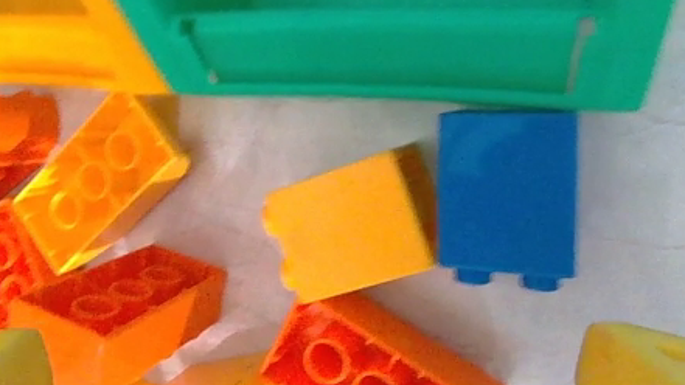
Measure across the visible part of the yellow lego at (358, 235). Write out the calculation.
Real span ≈ 3.1 cm
Endpoints: (336, 169), (375, 284)
Span in the image = √((375 − 336)² + (284 − 169)²) = 121 px
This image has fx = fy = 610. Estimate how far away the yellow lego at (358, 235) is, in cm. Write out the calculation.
Distance from the camera = focal length × real span / span in the image = 610 × 3.1 / 121 = 15.6 cm
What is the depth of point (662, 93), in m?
0.158
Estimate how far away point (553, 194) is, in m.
0.140
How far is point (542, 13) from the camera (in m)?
0.128
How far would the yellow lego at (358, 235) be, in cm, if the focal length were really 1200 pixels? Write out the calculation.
Distance from the camera = focal length × real span / span in the image = 1200 × 3.1 / 121 = 30.7 cm
